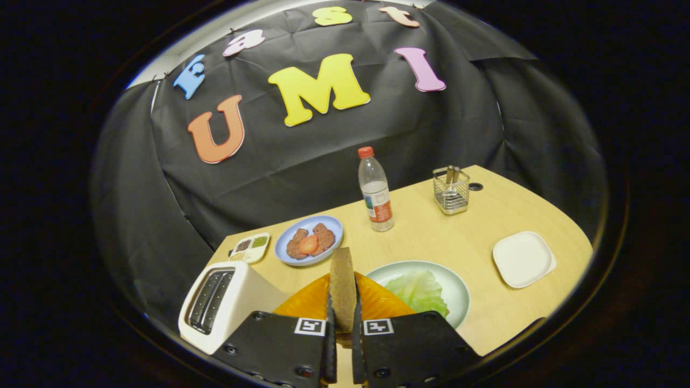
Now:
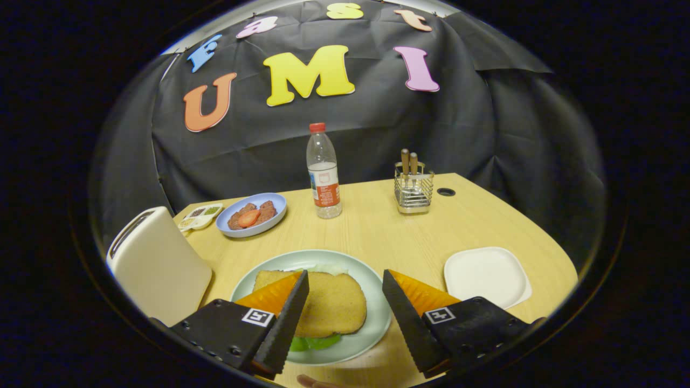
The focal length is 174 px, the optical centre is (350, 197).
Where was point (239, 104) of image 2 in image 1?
[254, 128]
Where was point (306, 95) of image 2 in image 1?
[324, 110]
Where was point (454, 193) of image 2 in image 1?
[481, 186]
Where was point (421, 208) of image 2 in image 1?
[462, 207]
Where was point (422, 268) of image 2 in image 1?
[477, 258]
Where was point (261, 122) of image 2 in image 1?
[284, 143]
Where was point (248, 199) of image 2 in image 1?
[297, 225]
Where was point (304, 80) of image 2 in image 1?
[318, 94]
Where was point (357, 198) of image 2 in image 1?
[401, 206]
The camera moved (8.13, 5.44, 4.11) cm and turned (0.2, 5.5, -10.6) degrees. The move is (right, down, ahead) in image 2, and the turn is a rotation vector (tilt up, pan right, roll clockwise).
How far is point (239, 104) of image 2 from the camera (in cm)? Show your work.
Match in image 1: (254, 128)
Lens distortion: too large to triangulate
Depth ≈ 51.1 cm
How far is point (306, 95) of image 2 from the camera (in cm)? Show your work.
Match in image 1: (324, 110)
Lens distortion: too large to triangulate
Depth ≈ 55.3 cm
